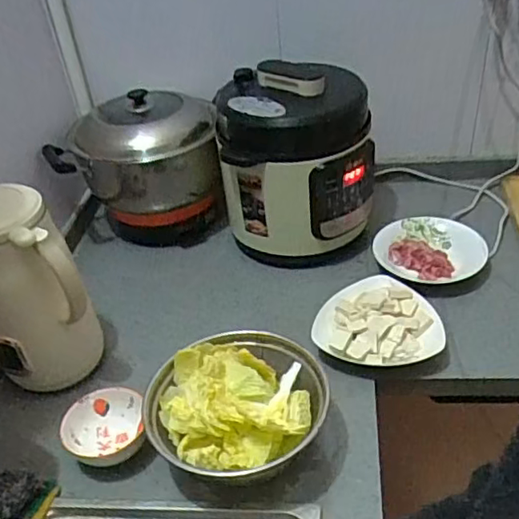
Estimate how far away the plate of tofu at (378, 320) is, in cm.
92.5
